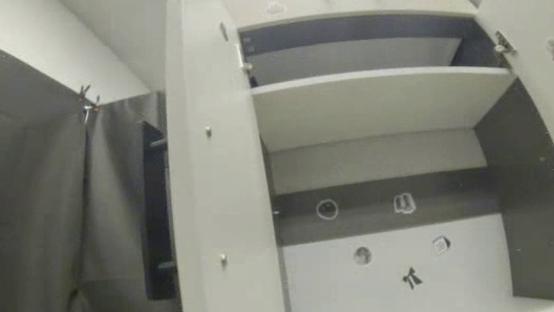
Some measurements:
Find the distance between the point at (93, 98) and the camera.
145.7 cm
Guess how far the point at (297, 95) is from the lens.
55.4 cm
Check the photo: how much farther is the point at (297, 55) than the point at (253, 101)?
14.9 cm
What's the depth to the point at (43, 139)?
102.5 cm
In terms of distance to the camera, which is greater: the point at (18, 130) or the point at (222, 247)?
The point at (18, 130)
